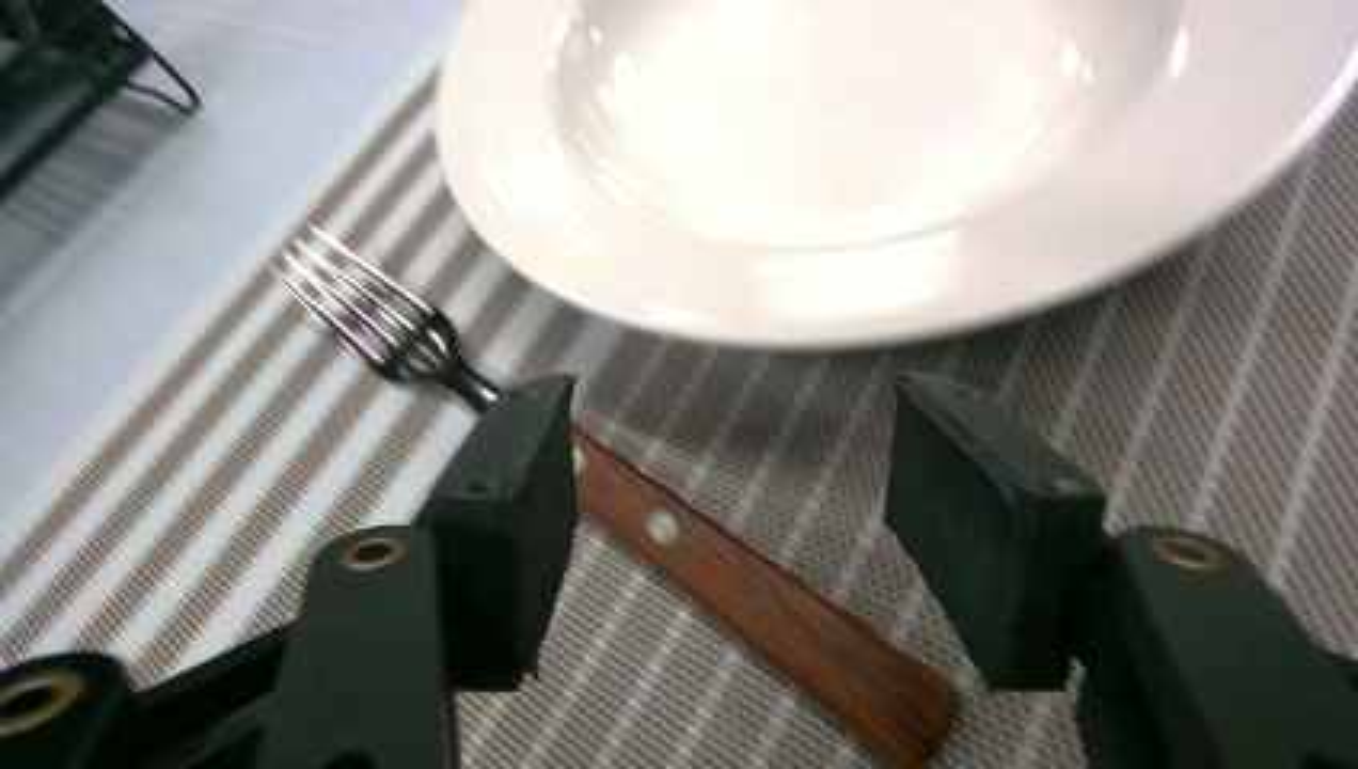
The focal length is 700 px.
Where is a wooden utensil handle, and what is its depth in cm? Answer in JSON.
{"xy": [885, 693], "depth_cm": 12.2}
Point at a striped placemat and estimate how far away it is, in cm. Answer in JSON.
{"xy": [1180, 376], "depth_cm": 14.0}
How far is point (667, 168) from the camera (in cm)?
19.2
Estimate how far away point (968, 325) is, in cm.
11.7
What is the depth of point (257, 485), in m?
0.187
